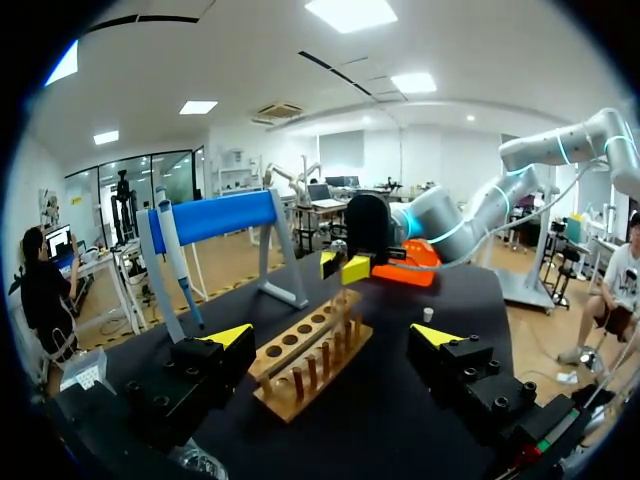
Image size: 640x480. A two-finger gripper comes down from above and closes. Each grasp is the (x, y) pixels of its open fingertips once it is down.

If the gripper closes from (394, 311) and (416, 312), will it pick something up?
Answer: No

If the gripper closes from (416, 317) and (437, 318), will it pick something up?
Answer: Yes

